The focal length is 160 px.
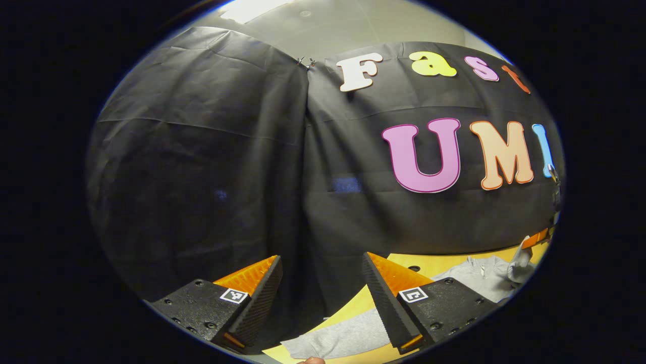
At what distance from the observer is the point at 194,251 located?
26.7cm

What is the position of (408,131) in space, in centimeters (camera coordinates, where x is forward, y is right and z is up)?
(56.0, 34.8, 24.4)

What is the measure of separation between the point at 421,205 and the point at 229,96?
0.829 metres

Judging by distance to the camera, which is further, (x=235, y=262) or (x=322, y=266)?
(x=322, y=266)

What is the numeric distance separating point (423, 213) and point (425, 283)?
605mm

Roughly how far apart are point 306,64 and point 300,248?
1272 millimetres

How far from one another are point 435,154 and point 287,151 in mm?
590

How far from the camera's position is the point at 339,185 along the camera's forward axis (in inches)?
29.06

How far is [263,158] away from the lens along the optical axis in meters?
0.497

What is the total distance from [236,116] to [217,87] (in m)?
0.138

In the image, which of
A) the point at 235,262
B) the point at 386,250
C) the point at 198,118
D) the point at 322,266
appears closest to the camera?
the point at 198,118

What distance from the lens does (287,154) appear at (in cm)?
62.2

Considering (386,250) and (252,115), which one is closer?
(252,115)

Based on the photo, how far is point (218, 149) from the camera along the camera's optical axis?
0.358 meters

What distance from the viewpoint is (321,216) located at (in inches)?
29.52

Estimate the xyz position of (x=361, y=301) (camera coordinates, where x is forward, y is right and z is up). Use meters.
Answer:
(0.348, 0.112, -0.388)

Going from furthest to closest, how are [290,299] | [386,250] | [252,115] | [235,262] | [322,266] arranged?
1. [322,266]
2. [386,250]
3. [290,299]
4. [252,115]
5. [235,262]

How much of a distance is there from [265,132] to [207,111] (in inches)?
8.99

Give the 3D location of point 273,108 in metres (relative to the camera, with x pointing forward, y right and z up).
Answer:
(0.541, -0.193, 0.334)

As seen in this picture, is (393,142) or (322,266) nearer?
(393,142)

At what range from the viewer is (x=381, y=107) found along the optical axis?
615 mm

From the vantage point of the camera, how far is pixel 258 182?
0.477 meters

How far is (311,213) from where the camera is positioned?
0.760 metres
